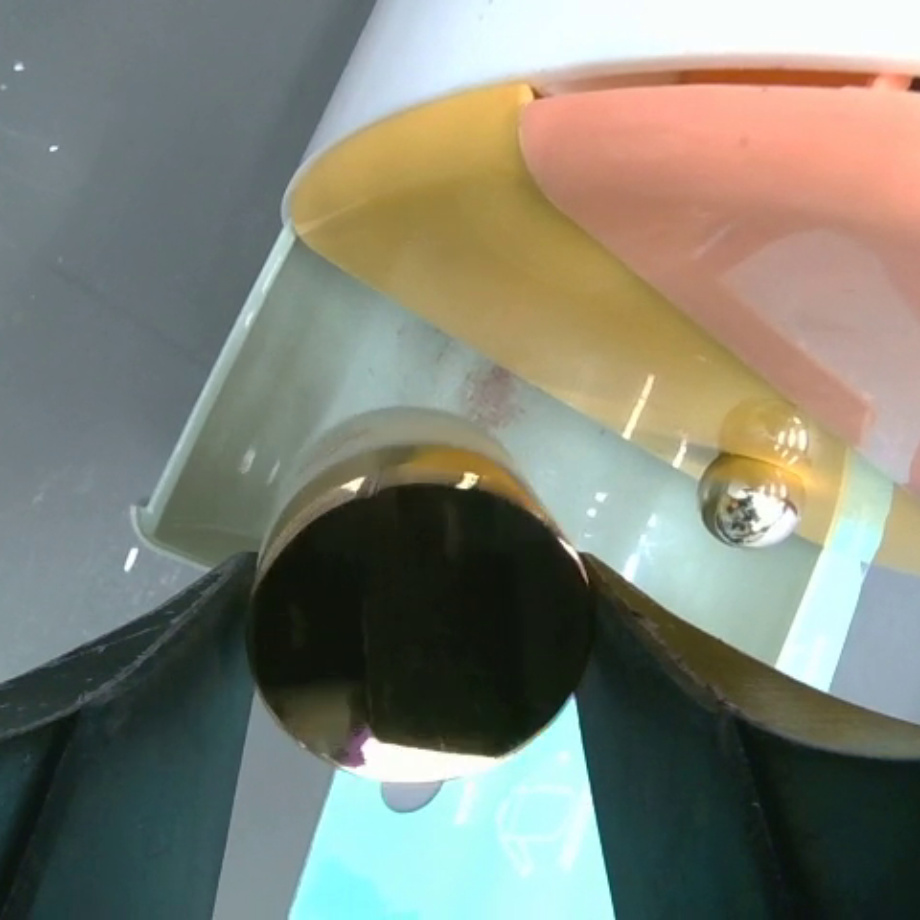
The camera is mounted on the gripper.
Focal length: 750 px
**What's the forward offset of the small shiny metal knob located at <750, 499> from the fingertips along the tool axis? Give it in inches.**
0.8 in

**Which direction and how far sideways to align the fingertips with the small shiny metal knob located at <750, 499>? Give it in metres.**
Right: 0.073 m

